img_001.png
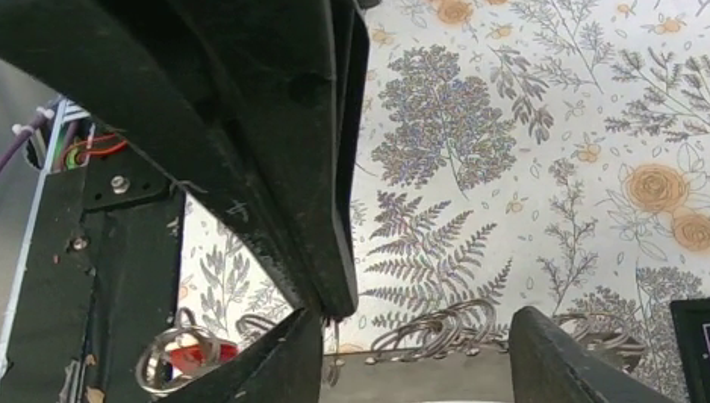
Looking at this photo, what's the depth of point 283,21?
10.5 centimeters

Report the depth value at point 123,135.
12.7 centimeters

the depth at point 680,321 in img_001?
34.6 centimeters

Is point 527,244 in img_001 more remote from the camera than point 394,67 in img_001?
no

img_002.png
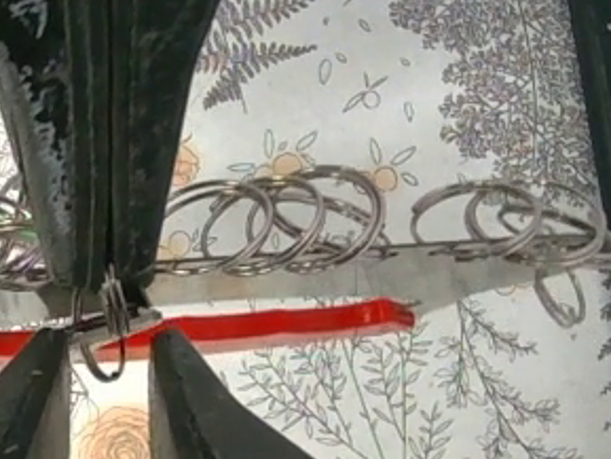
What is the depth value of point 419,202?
36.1 centimeters

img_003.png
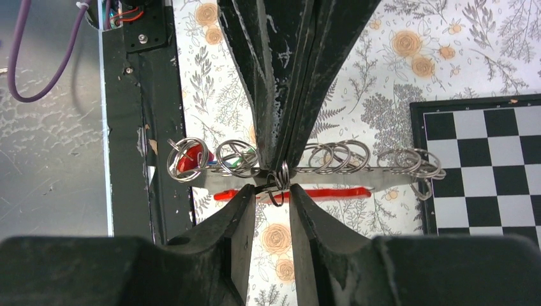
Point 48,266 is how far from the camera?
3.2 centimeters

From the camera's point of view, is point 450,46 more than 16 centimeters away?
yes

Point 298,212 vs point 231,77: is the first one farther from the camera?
no

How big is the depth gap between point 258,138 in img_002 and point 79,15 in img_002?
26.8 centimeters

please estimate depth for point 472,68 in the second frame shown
37.1 centimeters

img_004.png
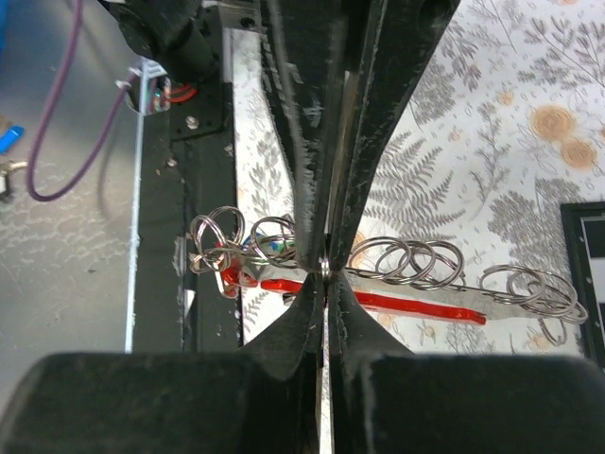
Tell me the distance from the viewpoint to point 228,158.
48.1 centimeters

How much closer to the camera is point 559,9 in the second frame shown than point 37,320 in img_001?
10.4 centimeters

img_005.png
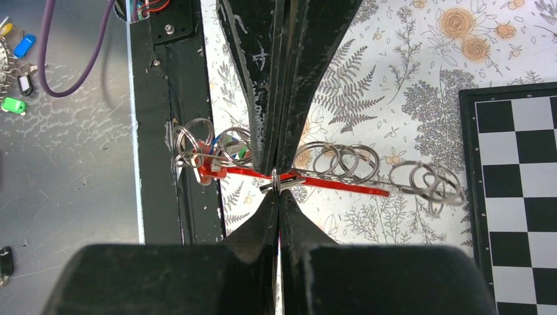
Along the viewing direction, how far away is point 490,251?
29.7 centimeters

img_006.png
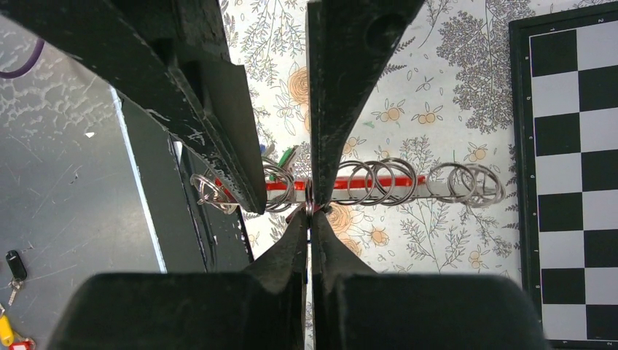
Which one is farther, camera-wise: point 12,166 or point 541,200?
point 12,166

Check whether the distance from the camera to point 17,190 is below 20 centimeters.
no

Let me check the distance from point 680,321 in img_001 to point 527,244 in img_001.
10.8 centimeters

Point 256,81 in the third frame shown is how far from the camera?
12.1 centimeters

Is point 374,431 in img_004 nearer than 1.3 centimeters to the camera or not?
no

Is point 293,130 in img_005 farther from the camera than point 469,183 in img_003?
no

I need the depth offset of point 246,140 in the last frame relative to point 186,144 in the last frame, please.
2.1 centimeters

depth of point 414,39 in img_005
35.9 centimeters

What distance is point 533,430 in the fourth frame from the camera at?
2.9 centimeters

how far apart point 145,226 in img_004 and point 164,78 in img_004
20.9 centimeters

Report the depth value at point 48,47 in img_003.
46.1 centimeters

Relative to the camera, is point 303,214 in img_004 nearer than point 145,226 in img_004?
yes

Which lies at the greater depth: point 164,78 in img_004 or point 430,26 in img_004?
point 164,78 in img_004

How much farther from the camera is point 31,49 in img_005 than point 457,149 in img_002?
12.8 centimeters

